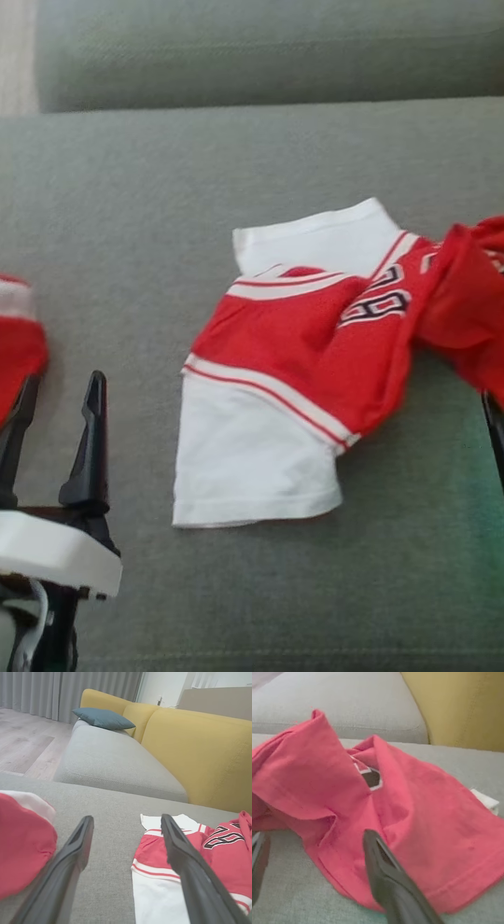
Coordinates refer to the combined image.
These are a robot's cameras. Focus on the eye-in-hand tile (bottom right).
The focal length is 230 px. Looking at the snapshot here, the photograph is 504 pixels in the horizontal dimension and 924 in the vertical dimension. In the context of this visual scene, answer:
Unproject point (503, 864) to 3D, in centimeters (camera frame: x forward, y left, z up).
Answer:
(20.3, -9.4, -5.2)

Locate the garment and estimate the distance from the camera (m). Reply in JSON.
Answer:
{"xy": [341, 787], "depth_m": 0.185}

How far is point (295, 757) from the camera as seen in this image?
0.160 metres

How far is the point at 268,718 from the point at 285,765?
0.484 metres

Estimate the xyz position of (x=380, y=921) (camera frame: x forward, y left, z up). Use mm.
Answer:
(155, -2, -83)

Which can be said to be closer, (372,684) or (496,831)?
(496,831)

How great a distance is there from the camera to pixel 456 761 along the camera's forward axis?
37.0cm

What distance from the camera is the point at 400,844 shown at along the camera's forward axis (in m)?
0.158

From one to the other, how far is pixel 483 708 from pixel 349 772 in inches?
16.69

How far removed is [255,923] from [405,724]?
22.20 inches

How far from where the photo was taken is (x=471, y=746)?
0.560m

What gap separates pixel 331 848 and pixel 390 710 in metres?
0.529

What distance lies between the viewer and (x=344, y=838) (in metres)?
0.185

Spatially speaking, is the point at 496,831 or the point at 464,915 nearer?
the point at 464,915

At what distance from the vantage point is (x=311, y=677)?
2.713ft

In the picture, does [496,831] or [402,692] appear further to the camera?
[402,692]

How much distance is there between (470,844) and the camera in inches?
8.41

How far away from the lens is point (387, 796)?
0.189 meters
